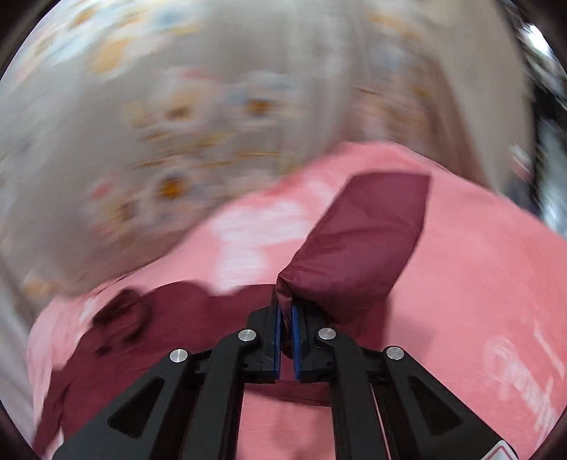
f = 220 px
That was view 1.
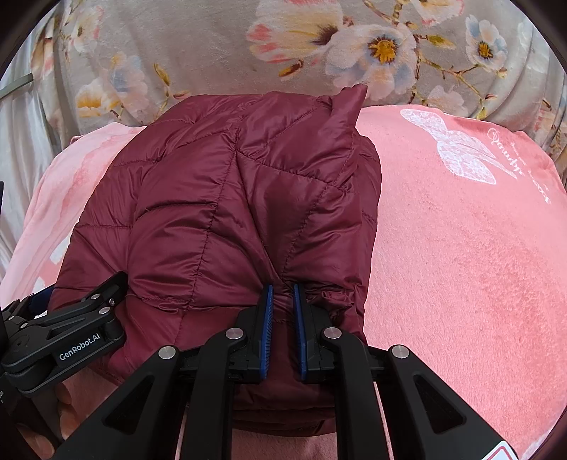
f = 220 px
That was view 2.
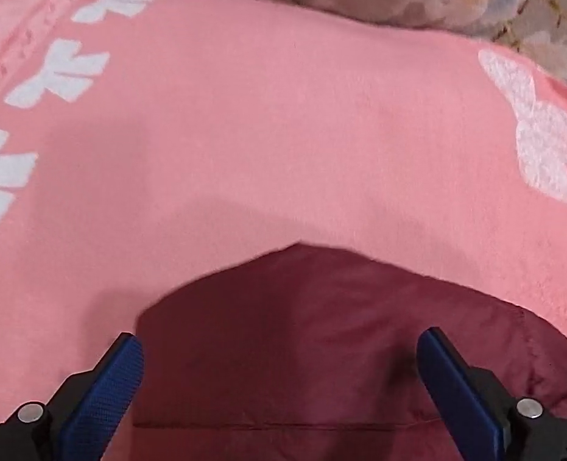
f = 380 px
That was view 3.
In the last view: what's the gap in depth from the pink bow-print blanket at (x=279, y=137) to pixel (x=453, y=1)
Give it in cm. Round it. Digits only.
10
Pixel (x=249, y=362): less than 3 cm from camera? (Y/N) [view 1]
N
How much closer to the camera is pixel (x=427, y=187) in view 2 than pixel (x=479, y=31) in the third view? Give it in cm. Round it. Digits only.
29
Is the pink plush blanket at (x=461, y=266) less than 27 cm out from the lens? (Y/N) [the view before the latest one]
Y
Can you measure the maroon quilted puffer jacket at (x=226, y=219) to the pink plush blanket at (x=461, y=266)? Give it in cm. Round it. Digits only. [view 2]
18
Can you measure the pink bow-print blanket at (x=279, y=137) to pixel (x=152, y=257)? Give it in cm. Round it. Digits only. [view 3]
16
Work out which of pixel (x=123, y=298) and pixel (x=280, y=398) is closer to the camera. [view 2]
pixel (x=280, y=398)
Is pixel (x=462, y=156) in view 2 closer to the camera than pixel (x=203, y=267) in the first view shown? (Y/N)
Y
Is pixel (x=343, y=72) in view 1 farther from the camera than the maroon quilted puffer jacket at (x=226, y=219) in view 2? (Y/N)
Y
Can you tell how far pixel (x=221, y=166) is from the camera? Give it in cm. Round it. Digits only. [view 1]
56
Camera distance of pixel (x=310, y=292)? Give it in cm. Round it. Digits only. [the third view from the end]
10
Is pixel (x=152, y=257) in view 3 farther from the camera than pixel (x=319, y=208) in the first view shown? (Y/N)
N
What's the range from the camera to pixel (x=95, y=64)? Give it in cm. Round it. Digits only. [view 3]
34
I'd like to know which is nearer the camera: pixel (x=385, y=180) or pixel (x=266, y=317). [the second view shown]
pixel (x=266, y=317)
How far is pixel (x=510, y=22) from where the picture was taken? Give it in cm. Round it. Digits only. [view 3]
47
